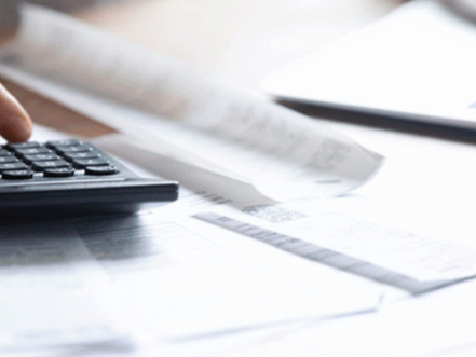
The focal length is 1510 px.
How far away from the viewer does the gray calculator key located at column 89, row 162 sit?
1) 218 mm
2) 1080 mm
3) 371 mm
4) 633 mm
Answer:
4) 633 mm
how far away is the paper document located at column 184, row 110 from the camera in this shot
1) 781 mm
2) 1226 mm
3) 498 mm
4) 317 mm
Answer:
1) 781 mm
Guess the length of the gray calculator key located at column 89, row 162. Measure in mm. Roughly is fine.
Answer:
15 mm
